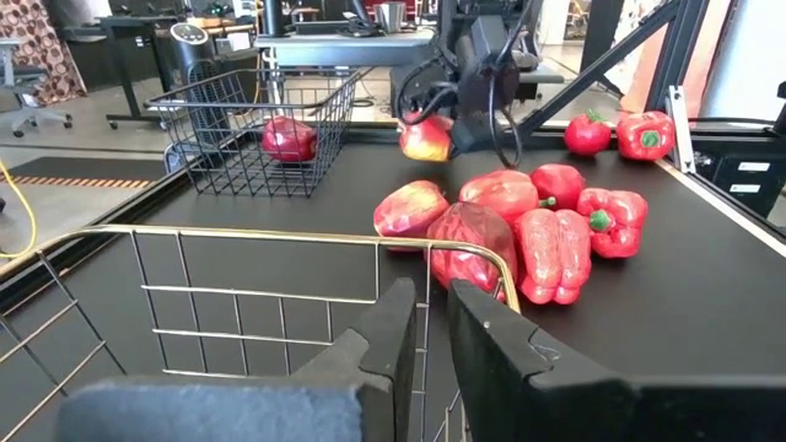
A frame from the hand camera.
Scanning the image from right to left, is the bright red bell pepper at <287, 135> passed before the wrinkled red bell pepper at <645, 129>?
no

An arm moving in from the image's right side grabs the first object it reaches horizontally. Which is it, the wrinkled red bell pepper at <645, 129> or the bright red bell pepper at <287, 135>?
the wrinkled red bell pepper

